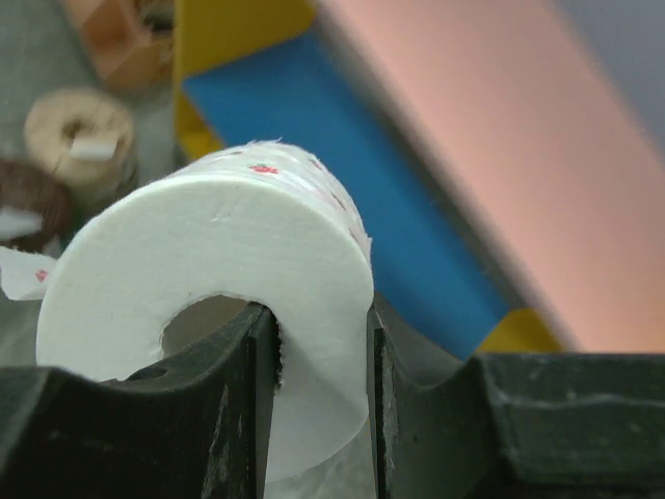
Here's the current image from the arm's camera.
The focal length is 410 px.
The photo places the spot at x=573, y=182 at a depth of 0.292 meters.
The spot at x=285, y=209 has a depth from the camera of 0.114 meters.
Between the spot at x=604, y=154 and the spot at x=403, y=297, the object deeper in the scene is the spot at x=403, y=297.
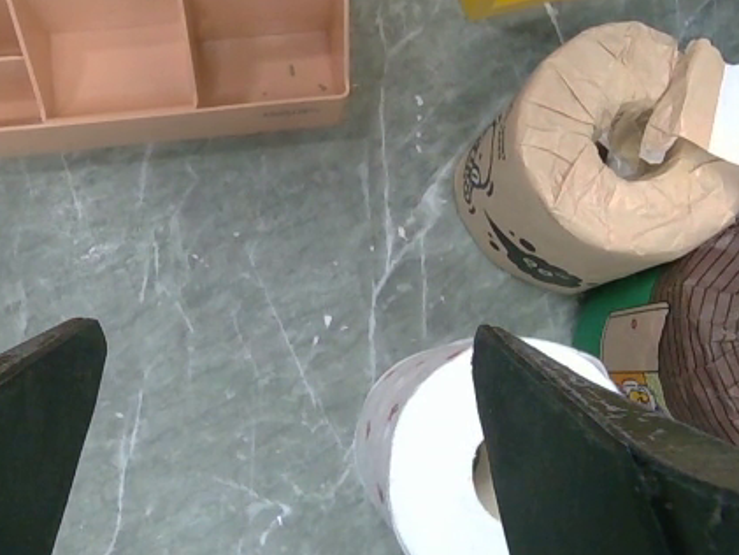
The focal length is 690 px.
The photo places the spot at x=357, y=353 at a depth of 0.393 meters.
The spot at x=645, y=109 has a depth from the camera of 0.314 meters.
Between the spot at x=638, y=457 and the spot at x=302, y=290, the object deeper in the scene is the spot at x=302, y=290.
